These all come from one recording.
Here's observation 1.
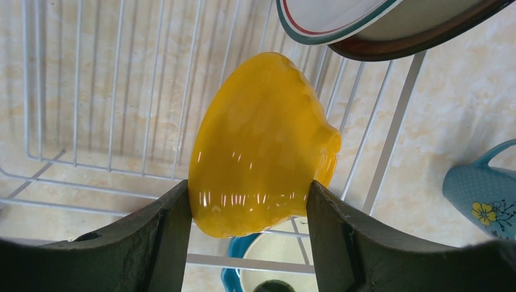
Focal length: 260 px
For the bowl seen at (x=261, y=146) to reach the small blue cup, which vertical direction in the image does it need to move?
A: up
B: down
B
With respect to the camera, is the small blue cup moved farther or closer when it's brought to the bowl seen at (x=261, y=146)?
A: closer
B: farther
A
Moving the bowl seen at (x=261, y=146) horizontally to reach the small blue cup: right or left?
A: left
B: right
B
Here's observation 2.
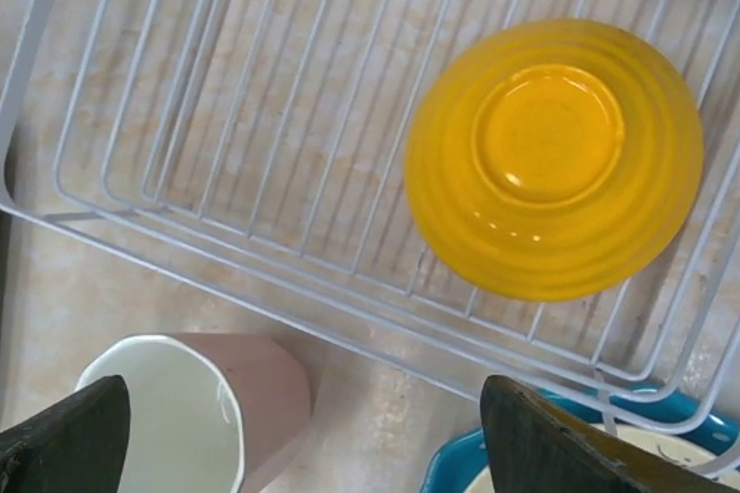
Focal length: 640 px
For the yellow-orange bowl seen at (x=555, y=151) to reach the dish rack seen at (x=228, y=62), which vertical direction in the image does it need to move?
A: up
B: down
A
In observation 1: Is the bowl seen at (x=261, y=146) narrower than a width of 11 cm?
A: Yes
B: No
A
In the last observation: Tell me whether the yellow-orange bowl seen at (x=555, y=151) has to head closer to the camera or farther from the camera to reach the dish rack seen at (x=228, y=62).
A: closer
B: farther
B
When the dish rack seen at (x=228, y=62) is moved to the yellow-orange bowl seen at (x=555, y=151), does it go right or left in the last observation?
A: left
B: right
B
